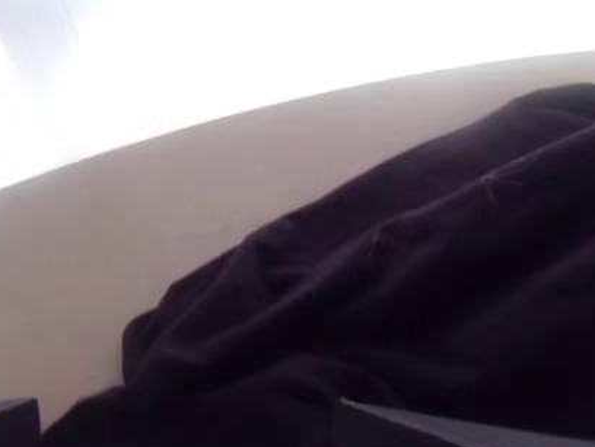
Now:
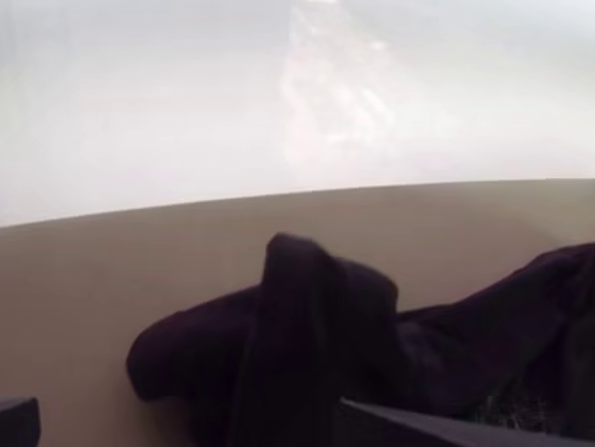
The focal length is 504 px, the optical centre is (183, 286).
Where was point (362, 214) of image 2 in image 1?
[407, 96]
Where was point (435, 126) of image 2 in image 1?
[469, 23]
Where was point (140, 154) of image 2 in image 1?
[200, 91]
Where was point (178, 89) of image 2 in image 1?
[221, 26]
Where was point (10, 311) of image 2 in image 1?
[97, 222]
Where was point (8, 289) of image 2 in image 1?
[93, 206]
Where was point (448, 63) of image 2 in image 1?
out of view
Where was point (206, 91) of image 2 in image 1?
[246, 23]
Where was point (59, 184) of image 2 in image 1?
[132, 133]
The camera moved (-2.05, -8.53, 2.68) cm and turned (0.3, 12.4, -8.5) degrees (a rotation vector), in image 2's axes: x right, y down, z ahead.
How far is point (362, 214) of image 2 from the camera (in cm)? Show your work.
Same point in image 1: (407, 96)
Lens distortion: too large to triangulate
Depth by eye ≈ 43.1 cm
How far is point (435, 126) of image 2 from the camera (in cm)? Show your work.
Same point in image 1: (469, 23)
Lens distortion: too large to triangulate
Depth by eye ≈ 55.7 cm
